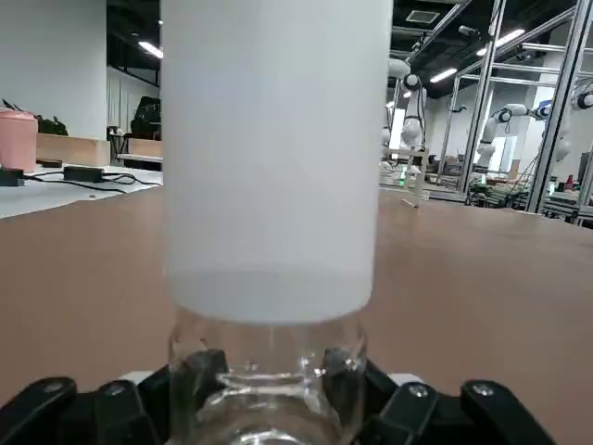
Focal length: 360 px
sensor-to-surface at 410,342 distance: 26 centimetres
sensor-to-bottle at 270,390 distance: 9 centimetres
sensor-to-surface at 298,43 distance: 7 centimetres
